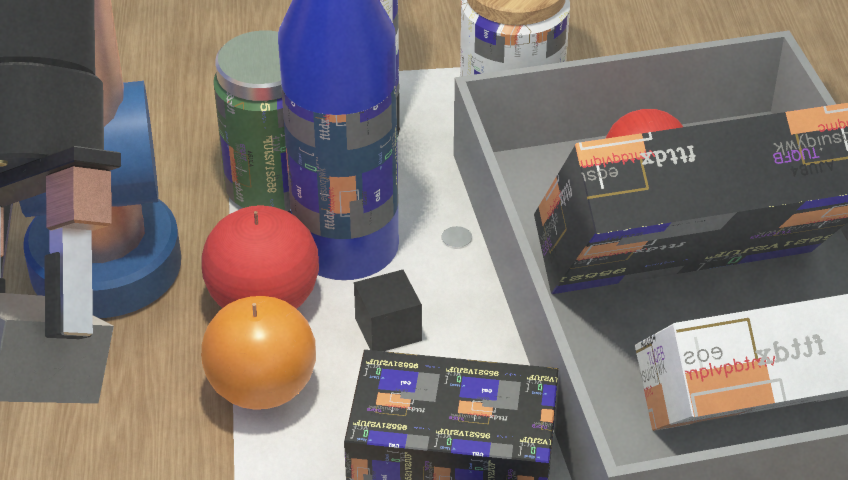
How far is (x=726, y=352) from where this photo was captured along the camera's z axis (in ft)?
3.309

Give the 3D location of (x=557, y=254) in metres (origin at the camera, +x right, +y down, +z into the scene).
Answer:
(0.090, 0.010, 1.141)

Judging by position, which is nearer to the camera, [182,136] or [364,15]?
[364,15]

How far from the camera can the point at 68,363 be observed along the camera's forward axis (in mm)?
647

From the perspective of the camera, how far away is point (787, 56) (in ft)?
4.182

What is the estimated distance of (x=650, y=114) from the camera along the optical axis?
121.5 centimetres

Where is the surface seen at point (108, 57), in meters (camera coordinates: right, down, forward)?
(-0.200, -0.116, 1.075)

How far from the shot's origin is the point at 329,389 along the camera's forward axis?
1119 millimetres

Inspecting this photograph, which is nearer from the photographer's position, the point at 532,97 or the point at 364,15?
the point at 364,15

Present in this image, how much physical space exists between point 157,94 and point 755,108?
472mm

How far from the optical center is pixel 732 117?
1.319m

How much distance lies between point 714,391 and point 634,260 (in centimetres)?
14.8

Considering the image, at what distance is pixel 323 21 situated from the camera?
1055 mm

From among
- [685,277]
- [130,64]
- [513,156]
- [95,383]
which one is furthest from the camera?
[130,64]

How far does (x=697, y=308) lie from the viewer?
116.9 cm

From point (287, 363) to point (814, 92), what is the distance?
447mm

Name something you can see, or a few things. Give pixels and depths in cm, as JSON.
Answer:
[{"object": "block", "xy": [388, 311], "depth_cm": 112.2}, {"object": "box", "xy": [449, 419], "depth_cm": 101.9}]

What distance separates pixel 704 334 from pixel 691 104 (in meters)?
0.335
